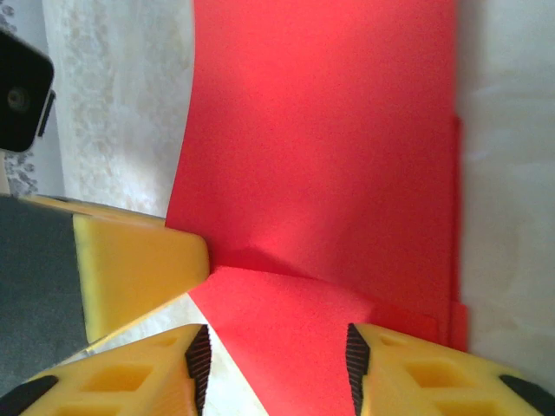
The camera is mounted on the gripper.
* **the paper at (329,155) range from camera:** 10.0 cm.
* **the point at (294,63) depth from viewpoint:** 10.7 cm.
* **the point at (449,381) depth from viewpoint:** 7.1 cm.
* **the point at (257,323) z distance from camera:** 13.7 cm.
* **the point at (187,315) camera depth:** 20.5 cm.
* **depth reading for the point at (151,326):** 26.6 cm.
